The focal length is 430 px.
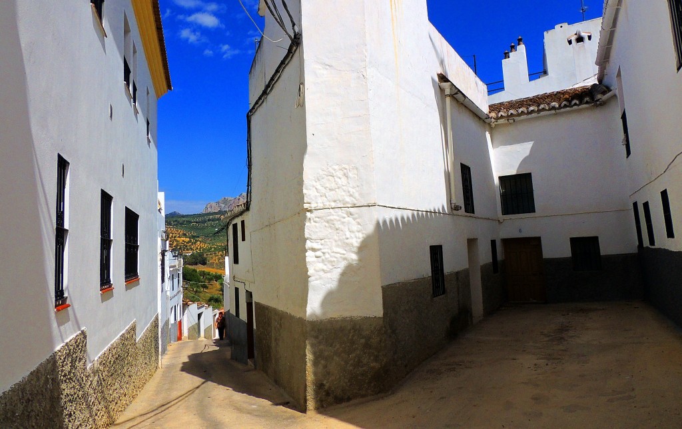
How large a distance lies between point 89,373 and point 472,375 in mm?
5519

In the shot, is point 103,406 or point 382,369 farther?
point 382,369

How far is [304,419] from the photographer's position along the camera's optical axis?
623 centimetres

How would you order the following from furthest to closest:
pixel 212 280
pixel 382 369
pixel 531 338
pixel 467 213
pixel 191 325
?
pixel 212 280 > pixel 191 325 > pixel 467 213 > pixel 531 338 > pixel 382 369

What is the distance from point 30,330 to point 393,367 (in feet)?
16.5

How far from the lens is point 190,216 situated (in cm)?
6091

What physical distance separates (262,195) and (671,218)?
25.8ft

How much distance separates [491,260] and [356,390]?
7180 mm

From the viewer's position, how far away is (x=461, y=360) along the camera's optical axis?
7820 mm

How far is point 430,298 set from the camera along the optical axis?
827cm

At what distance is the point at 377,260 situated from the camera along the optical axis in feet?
22.3

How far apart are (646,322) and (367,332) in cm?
639

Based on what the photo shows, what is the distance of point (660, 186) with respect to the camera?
7773 mm

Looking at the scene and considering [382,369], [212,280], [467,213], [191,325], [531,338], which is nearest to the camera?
[382,369]

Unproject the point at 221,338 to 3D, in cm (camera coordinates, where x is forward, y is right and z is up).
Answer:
(2178, -609, -629)

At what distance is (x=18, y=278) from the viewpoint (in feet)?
10.6

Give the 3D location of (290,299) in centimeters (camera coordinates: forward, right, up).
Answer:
(754, -89, -150)

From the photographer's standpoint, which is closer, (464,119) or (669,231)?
(669,231)

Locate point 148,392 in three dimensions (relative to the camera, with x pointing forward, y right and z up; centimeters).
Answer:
(891, -402, -371)

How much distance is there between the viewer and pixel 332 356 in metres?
6.54

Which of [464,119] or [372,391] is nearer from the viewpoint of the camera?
[372,391]

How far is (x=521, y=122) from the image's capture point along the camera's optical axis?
13.4 m

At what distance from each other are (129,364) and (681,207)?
942 cm
